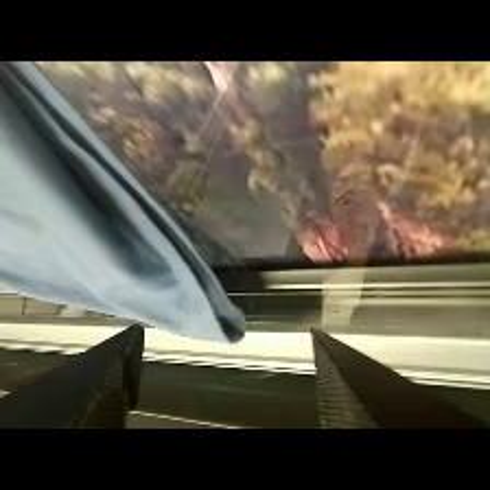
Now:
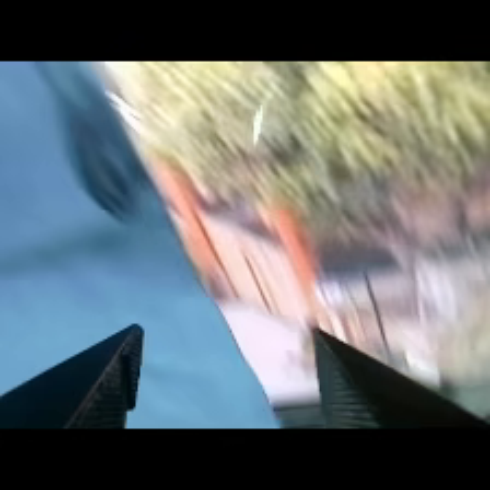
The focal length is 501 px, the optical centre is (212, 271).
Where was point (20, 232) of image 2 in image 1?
out of view
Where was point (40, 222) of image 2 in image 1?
out of view
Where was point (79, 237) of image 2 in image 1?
out of view
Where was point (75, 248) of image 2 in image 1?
out of view
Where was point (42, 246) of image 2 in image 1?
out of view
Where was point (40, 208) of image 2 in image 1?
out of view
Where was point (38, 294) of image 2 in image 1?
out of view
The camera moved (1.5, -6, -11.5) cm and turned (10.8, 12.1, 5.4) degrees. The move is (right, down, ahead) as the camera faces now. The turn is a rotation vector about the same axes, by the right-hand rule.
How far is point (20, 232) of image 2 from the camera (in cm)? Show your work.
In image 1: out of view, so can't triangulate
Depth: about 23.0 cm
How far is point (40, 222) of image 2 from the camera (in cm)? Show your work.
In image 1: out of view, so can't triangulate
Depth: about 22.5 cm
